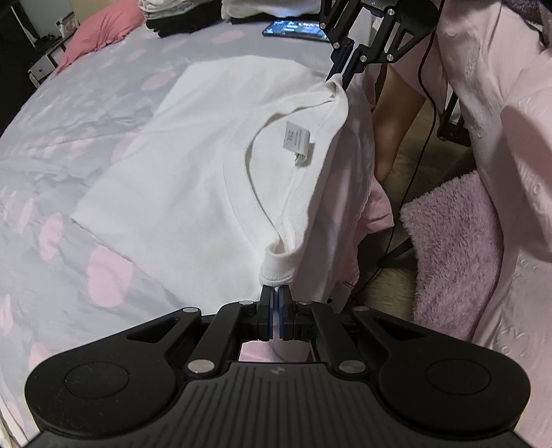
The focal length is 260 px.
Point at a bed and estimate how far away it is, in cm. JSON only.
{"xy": [69, 114], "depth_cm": 42.8}
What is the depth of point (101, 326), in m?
0.199
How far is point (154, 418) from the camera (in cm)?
3.9
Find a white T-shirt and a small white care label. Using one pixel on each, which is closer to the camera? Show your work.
White T-shirt: pixel (193, 165), depth ≈ 21.6 cm
Small white care label: pixel (297, 142), depth ≈ 18.0 cm
Comparison: 18.0 < 21.6
Answer: small white care label
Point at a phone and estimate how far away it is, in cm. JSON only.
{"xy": [295, 30], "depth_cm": 37.6}
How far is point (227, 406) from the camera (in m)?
0.046
